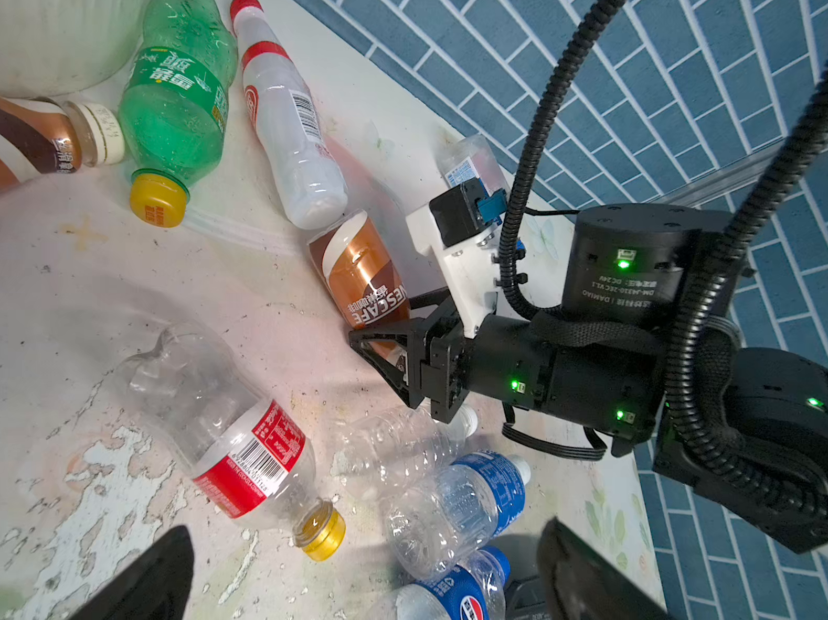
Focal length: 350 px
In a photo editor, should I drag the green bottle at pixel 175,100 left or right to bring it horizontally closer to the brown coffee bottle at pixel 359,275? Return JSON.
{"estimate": "right"}
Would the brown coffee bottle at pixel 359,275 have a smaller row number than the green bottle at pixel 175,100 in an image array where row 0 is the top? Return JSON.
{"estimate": "no"}
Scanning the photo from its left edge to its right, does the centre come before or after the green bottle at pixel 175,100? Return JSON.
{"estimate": "after"}
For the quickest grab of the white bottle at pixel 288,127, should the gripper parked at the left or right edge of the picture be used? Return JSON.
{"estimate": "left"}
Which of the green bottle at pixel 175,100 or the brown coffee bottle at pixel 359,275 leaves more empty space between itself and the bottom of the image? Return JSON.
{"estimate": "the green bottle"}
